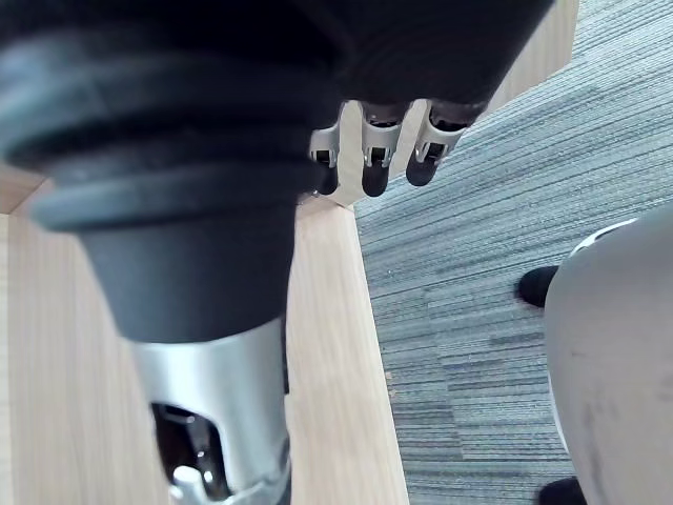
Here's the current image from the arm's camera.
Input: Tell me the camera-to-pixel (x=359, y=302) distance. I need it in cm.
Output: 62 cm
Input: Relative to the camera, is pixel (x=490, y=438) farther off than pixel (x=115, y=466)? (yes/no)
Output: yes
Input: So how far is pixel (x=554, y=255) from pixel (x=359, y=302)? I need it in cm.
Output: 34 cm
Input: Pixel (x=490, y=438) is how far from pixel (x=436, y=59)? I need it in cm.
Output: 62 cm
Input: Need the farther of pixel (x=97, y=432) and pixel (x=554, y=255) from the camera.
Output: pixel (x=554, y=255)
